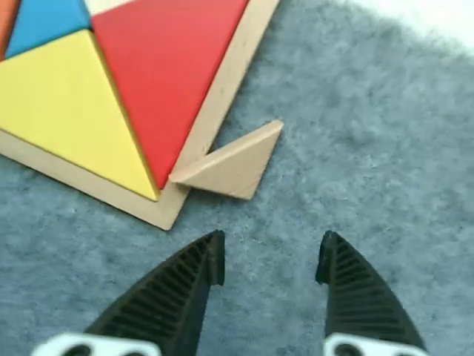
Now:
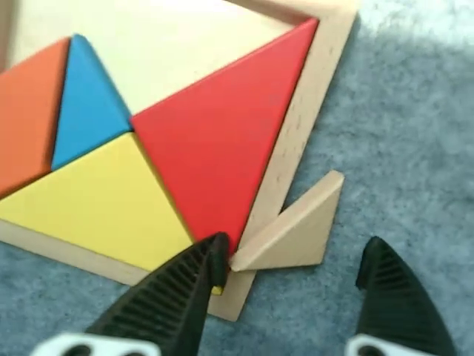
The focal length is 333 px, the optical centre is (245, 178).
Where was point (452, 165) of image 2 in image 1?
[344, 108]
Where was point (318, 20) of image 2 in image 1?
out of view
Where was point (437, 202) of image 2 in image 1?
[326, 139]
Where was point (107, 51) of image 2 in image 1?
out of view
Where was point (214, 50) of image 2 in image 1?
out of view
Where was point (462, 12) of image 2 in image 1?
out of view
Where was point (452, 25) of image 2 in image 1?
out of view
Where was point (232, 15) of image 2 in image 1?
out of view
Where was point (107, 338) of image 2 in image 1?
on the gripper
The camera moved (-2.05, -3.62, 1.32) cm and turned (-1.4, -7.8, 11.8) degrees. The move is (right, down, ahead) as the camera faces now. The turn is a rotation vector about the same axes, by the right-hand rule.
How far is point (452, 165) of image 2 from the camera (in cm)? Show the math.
In image 1: (344, 108)
Lens distortion: small
Corrected for the turn = (344, 108) rotated by (1.4, 7.8, -11.8) degrees = (378, 71)
Shift in y = 71 - 165 = -94 px
Pixels from centre = 71 - 178 = -107 px
Depth = (focal length × move down - pixels from centre × move ahead) / shift = (333 × (-3.62) - (-107) × 1.32) / (-94) = (-1205.46 - (-141.24)) / (-94) = -1064.22 / (-94) = 11.3 cm
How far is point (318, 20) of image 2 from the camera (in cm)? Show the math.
In image 1: out of view, so can't triangulate
Depth ≈ 10.3 cm
